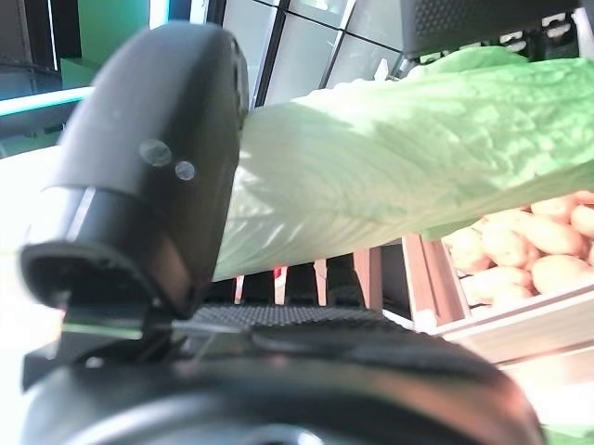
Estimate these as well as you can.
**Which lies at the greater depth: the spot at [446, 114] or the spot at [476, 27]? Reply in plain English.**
That's the spot at [476, 27].

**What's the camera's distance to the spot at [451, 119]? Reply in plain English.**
I'd estimate 117 mm.

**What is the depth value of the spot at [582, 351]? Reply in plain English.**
Its depth is about 323 mm.

